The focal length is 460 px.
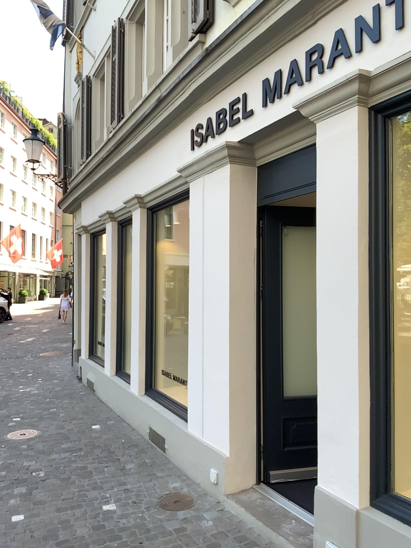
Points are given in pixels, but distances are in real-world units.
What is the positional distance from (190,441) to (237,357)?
0.96m

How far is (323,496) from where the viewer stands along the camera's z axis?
251 cm

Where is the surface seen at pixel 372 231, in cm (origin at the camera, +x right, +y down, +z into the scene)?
(86, -21, 236)

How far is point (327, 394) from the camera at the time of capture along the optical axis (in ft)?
8.15

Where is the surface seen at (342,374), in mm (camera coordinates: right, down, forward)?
(715, 537, 2408)

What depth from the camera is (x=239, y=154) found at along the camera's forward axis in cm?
348

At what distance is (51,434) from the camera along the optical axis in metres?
4.98

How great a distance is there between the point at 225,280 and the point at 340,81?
167cm

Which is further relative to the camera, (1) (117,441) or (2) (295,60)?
(1) (117,441)

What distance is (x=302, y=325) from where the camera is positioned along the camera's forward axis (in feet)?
12.5

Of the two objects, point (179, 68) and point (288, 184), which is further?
point (179, 68)

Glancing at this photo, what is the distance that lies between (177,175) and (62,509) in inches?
113

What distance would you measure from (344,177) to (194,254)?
1.61 metres

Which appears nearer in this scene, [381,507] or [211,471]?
[381,507]

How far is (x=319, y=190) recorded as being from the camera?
2.57m

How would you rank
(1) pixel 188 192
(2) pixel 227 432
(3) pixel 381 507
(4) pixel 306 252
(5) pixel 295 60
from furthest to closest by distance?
(1) pixel 188 192 > (4) pixel 306 252 > (2) pixel 227 432 > (5) pixel 295 60 > (3) pixel 381 507

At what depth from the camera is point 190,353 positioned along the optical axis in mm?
3754

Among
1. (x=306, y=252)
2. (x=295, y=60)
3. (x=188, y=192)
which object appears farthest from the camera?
(x=188, y=192)

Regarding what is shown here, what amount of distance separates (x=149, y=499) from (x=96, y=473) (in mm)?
721

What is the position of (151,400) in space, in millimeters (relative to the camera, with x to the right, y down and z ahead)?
(-577, 1357, 4863)

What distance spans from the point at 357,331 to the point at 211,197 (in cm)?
174

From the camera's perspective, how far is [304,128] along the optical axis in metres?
3.02

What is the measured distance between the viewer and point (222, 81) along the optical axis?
3.47m
